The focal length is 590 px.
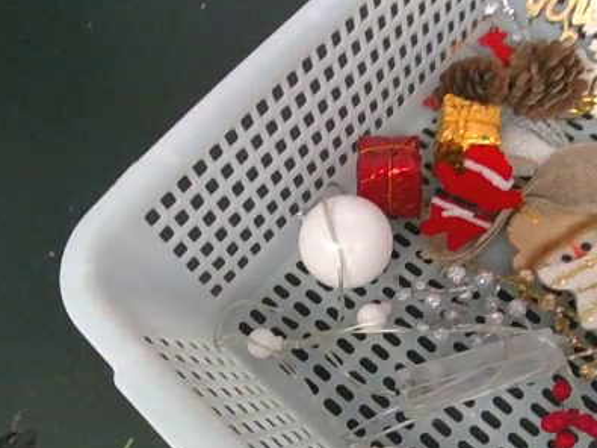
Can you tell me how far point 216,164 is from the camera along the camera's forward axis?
0.28 m

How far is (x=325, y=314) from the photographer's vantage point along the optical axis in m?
0.32

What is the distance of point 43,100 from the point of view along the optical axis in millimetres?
420

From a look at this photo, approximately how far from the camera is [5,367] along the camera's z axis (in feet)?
1.11

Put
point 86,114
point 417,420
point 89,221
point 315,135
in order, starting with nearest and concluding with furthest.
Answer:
point 89,221 < point 417,420 < point 315,135 < point 86,114

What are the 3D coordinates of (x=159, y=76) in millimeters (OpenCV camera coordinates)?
(-97, -102, 417)

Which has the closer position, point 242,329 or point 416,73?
point 242,329

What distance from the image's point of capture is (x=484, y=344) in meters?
0.29

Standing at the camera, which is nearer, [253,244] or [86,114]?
[253,244]

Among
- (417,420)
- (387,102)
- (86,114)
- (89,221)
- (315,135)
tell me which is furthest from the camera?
(86,114)

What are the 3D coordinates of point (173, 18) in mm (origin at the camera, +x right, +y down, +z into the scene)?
(-91, -149, 439)

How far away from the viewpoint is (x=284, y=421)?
27.4 centimetres

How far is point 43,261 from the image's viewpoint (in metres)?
0.36

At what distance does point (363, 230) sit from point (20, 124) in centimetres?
26.6

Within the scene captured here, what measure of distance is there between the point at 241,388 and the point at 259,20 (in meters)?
0.27

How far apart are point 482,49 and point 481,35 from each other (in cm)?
1.1

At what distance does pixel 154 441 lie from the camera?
310 millimetres

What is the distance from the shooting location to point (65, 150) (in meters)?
0.40

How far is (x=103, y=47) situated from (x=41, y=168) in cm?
10.4

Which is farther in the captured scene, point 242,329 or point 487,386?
point 242,329

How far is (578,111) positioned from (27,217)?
0.35 meters

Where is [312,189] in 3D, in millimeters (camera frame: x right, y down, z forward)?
(8, -19, 335)

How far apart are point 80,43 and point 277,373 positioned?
0.950 feet
